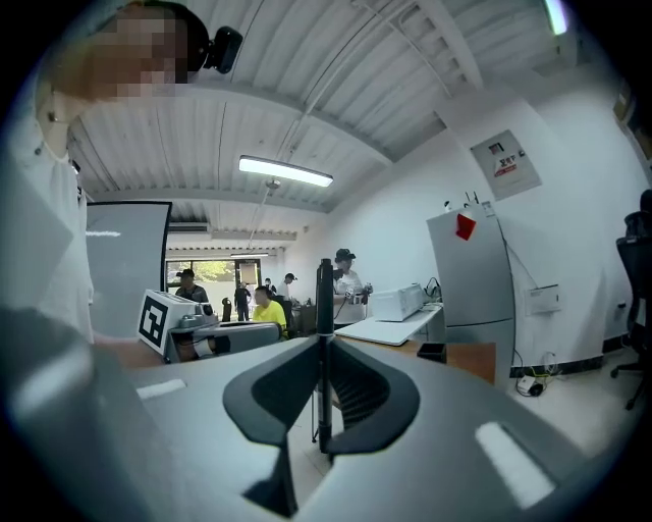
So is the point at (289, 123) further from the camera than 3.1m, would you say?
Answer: No.
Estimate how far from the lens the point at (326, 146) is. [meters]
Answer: About 1.800m.
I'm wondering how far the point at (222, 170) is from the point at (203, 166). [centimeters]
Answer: About 28.6cm.
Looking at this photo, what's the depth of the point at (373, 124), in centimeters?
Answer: About 150.9cm.
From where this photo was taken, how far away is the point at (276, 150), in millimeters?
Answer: About 1727mm.
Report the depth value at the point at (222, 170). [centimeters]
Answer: About 179.7cm.
